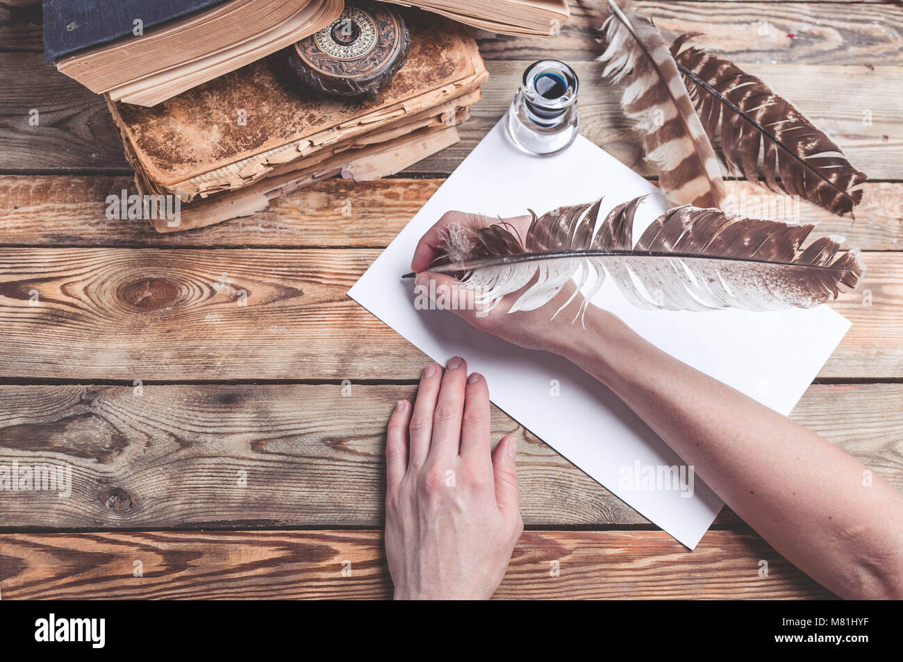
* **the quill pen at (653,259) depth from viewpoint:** 19.1 inches
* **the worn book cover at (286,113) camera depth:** 20.5 inches
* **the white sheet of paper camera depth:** 22.0 inches
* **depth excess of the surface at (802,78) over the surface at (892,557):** 3.9 inches
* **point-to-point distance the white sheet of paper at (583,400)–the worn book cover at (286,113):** 11.4 inches
